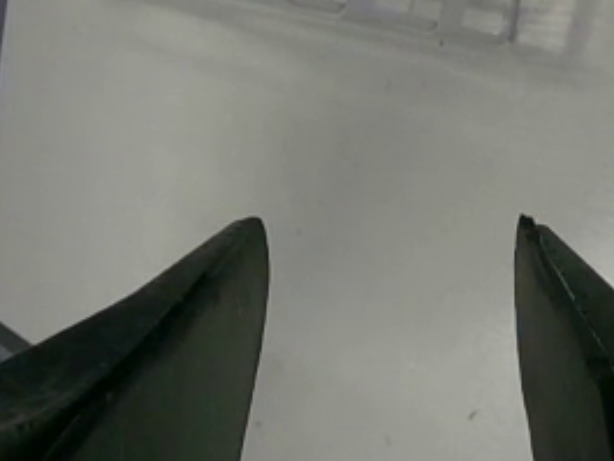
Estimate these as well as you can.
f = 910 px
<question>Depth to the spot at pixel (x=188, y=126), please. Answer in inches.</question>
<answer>23.8 inches</answer>
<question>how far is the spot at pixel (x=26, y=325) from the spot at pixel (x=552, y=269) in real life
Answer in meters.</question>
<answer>0.715 meters</answer>
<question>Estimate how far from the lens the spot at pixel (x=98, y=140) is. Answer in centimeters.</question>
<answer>69.1 centimeters</answer>
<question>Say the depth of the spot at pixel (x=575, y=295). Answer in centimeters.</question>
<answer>10.5 centimeters</answer>
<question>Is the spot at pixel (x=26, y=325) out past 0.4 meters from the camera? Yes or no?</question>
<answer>yes</answer>
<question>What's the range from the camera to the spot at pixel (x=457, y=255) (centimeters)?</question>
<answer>43.9 centimeters</answer>
